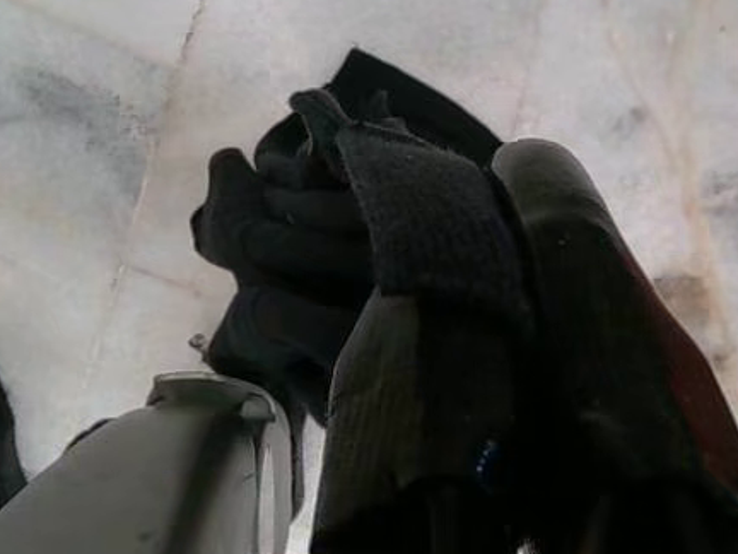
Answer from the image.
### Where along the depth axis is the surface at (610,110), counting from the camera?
Looks like 26.8 inches.

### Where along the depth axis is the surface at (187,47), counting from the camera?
Looks like 24.7 inches.

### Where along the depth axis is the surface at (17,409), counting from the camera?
Looks like 24.4 inches.

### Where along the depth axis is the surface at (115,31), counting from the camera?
Looks like 24.4 inches.

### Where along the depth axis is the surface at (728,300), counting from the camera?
Looks like 27.8 inches.

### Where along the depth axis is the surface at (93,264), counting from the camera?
Looks like 24.5 inches.

